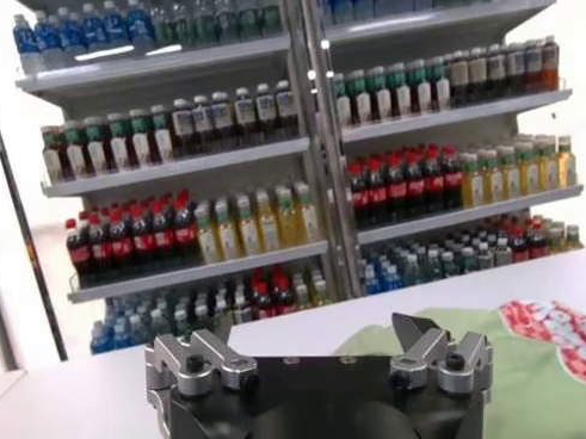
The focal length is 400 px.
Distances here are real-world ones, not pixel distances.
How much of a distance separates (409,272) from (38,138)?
1687mm

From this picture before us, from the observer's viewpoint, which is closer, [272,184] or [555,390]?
[555,390]

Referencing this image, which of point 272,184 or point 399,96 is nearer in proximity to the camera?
point 399,96

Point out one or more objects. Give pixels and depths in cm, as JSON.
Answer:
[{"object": "green shirt", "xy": [528, 357], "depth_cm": 39.0}]

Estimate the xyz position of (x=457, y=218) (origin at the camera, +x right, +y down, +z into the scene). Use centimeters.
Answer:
(58.6, -0.2, 140.5)

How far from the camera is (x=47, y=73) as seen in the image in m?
1.228

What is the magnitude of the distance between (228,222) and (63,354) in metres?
0.671

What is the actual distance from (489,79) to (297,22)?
724 millimetres

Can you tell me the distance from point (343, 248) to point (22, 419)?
96.8 centimetres

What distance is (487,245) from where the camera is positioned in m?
1.488

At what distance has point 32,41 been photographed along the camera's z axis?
122.9 centimetres

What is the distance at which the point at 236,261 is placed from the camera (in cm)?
132.7

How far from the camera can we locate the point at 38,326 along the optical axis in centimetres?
193.6

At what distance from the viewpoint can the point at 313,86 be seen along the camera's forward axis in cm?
121.1

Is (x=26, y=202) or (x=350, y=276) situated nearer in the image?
(x=350, y=276)

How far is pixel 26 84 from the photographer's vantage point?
4.020 ft

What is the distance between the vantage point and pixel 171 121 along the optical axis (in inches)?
51.47

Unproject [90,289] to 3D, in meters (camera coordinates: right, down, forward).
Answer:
(-0.671, 0.231, 1.283)
